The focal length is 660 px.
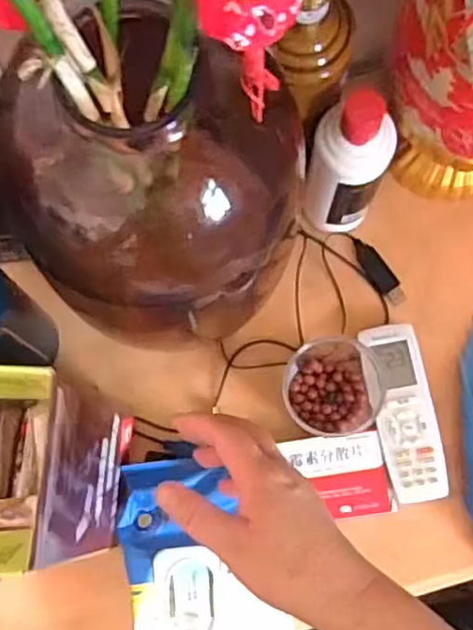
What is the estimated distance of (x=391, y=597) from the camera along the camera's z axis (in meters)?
0.326

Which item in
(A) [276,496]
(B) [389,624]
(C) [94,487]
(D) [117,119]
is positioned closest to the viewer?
(B) [389,624]

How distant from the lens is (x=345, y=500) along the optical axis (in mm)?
568

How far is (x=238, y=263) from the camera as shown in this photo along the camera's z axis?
1.516 ft

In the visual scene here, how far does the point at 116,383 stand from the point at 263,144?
1.015ft

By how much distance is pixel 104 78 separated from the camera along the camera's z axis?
0.389 m

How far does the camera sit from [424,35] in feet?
1.604

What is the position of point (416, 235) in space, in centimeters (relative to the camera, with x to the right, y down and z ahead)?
(16.7, -6.8, 64.7)

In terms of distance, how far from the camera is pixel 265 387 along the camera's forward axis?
1.998ft

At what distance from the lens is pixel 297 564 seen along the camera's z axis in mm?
326

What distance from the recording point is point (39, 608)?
54.7 centimetres

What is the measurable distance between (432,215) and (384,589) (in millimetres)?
410

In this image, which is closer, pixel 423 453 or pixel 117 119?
pixel 117 119

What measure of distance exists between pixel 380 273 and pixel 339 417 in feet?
0.482

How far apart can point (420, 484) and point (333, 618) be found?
0.275 meters

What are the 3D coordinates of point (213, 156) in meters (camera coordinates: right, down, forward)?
(-0.014, -0.088, 0.408)

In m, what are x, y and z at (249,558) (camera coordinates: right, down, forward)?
(0.007, 0.130, 0.336)

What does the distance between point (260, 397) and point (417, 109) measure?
26.4cm

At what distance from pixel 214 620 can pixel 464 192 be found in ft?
1.485

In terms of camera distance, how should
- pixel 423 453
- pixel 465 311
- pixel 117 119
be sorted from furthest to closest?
1. pixel 465 311
2. pixel 423 453
3. pixel 117 119

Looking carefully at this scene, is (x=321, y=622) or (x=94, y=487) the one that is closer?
(x=321, y=622)

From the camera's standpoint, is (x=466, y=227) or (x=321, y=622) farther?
(x=466, y=227)

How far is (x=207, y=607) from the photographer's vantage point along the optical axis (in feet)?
1.701
